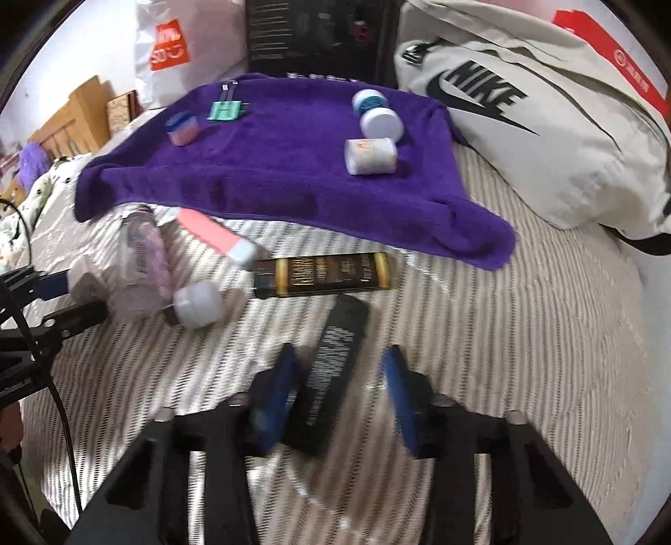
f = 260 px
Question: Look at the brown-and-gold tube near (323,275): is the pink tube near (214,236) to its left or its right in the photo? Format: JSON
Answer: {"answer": "left"}

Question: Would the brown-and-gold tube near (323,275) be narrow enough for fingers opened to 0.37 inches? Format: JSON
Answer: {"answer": false}

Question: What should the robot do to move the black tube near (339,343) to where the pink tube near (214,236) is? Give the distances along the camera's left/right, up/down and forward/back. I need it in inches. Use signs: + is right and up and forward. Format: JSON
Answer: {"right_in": -3, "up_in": 2, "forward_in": 1}

